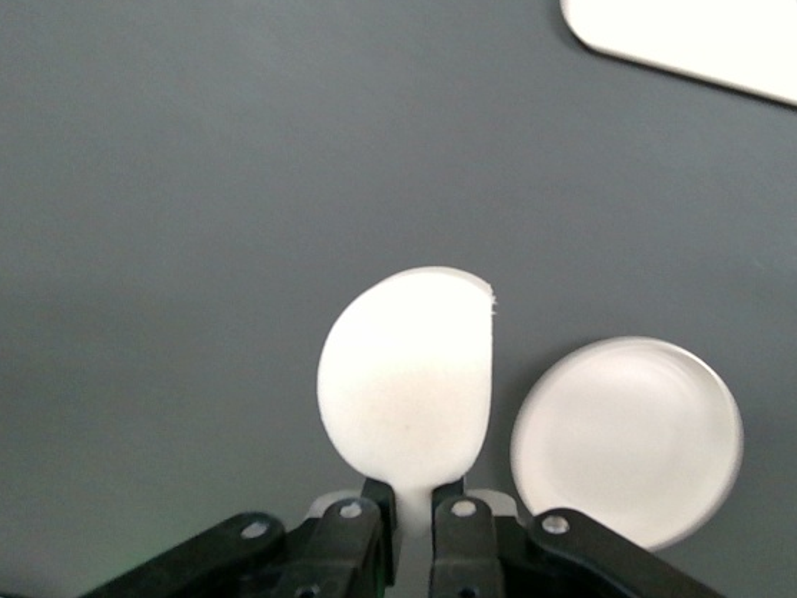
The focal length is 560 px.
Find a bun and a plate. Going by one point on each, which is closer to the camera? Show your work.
Bun: pixel (408, 385), depth ≈ 14.8 cm
Plate: pixel (626, 441), depth ≈ 49.9 cm
Comparison: 14.8 < 49.9
Closer to the camera: bun
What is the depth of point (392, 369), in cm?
15.0
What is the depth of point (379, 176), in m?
0.447
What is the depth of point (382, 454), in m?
0.143
